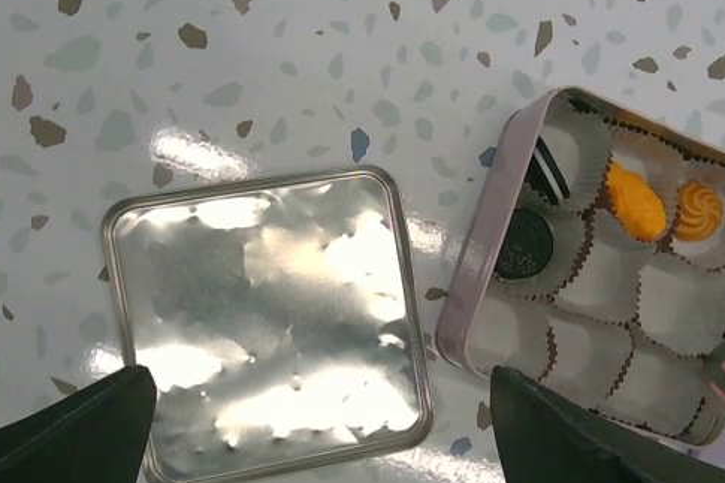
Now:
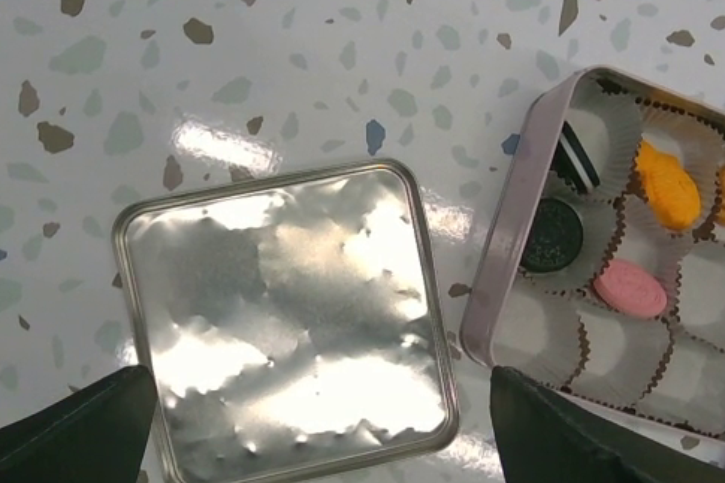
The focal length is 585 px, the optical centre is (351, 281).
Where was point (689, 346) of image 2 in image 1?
[649, 351]
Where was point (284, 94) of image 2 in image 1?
[274, 100]
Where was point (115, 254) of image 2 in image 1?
[103, 248]
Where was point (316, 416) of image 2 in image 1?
[294, 412]
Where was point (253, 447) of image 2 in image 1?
[232, 442]
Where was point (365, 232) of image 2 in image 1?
[347, 235]
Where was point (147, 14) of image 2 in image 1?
[143, 16]
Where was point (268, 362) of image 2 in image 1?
[249, 358]
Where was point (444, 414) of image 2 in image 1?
[419, 413]
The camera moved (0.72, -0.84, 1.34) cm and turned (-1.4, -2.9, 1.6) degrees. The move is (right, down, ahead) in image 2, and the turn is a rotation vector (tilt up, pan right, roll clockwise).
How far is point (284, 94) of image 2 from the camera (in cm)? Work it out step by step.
Match in image 1: (274, 100)
Lens distortion: small
With the camera's turn undone = (274, 100) rotated by (1.4, 2.9, -1.6) degrees = (298, 87)
Parallax in x = 298 - 284 = 14 px
Pixels from centre = 298 - 351 = -53 px
Depth = (focal length * move right - pixels from centre * move ahead) / parallax = (585 * 0.72 - (-53) * 1.34) / 14 = (421.2 - (-71.02)) / 14 = 492.22 / 14 = 35.2 cm
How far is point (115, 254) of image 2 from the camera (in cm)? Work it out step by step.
Match in image 1: (103, 248)
Lens distortion: small
With the camera's turn undone = (103, 248) rotated by (1.4, 2.9, -1.6) degrees = (136, 241)
Parallax in x = 136 - 115 = 21 px
Pixels from centre = 136 - 351 = -215 px
Depth = (focal length * move right - pixels from centre * move ahead) / parallax = (585 * 0.72 - (-215) * 1.34) / 21 = (421.2 - (-288.1)) / 21 = 709.3 / 21 = 33.8 cm
